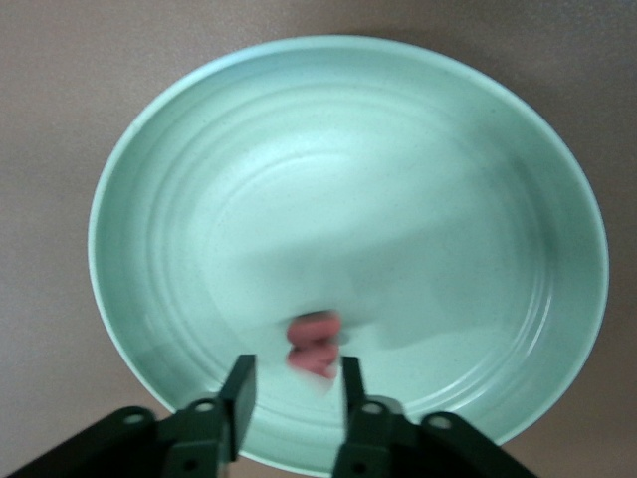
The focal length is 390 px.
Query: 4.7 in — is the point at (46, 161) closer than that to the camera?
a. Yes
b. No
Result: b
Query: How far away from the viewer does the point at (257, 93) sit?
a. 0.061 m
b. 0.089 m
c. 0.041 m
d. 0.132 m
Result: d
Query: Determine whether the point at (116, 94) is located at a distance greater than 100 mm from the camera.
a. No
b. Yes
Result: b
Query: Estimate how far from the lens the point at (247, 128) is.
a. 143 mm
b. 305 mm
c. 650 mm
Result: a
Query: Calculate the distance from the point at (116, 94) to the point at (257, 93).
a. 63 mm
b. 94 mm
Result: a
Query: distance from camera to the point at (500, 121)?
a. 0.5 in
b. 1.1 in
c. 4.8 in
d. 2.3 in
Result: c
